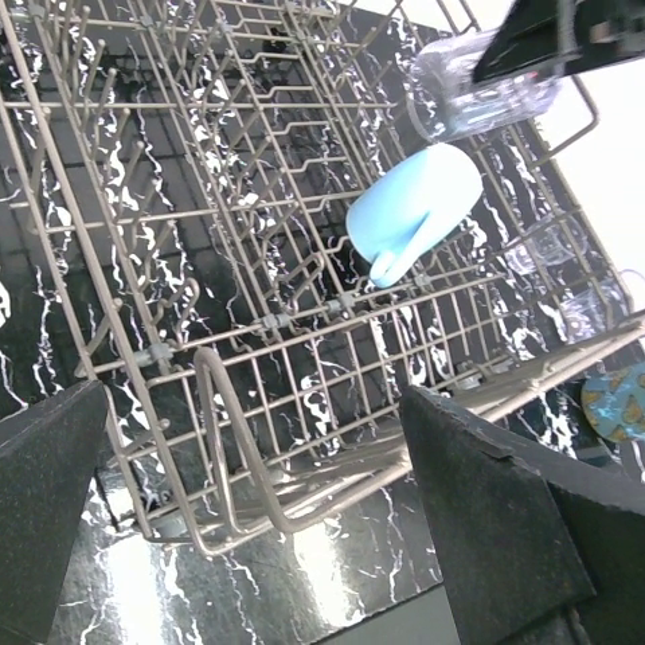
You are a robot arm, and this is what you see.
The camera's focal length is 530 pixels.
Guess the length of the light blue mug seen at x=423, y=198.
A. 12.1 cm
B. 5.6 cm
C. 26.1 cm
A
Distance, the rack seen at x=298, y=426 to the light blue mug seen at x=423, y=198?
A. 2.2 cm
B. 21.9 cm
C. 4.8 cm
D. 10.2 cm
B
